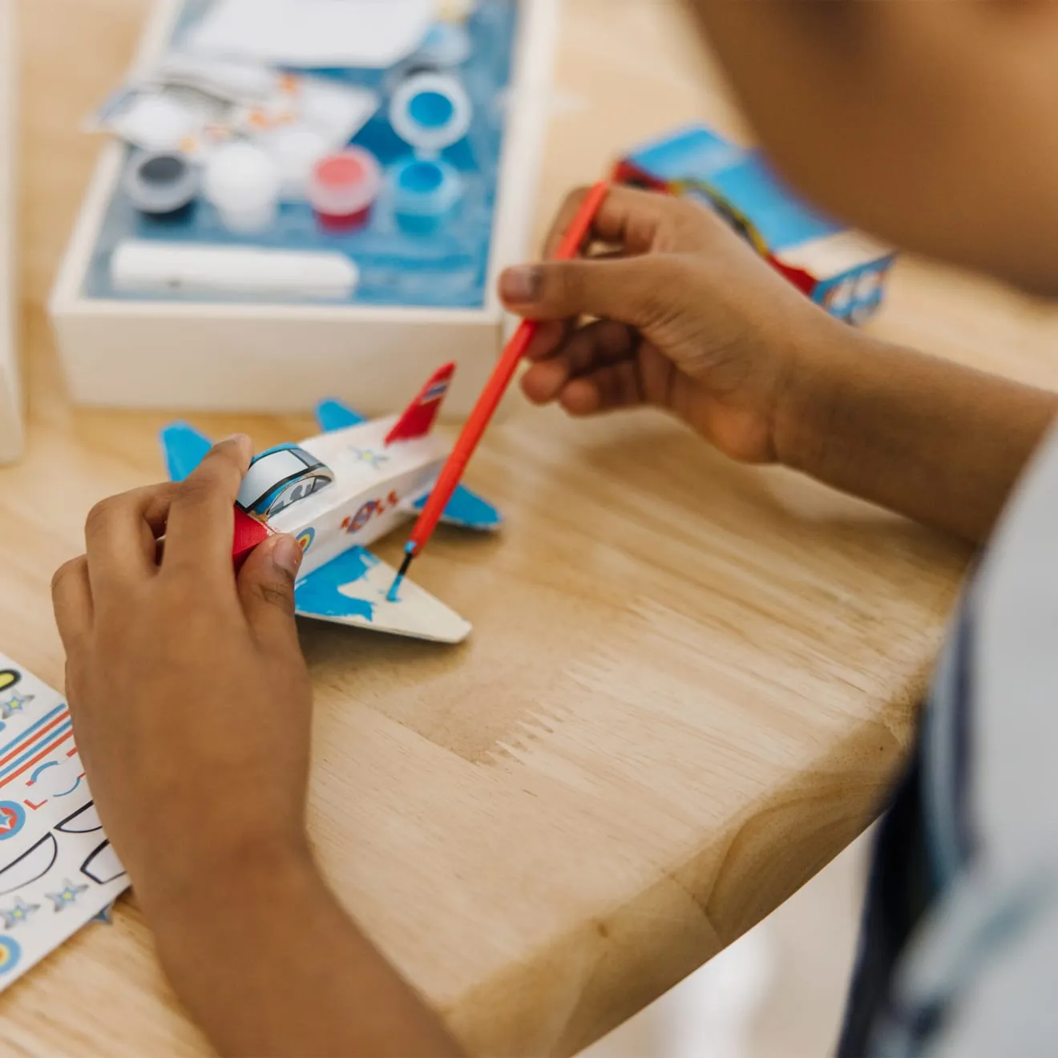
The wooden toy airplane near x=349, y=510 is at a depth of 0.543 m.
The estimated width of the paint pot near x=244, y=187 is 0.026 m.
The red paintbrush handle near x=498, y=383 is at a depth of 0.579 m.
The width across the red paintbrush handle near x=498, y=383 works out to 0.005 m.
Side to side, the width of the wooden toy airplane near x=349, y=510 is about 0.108 m.
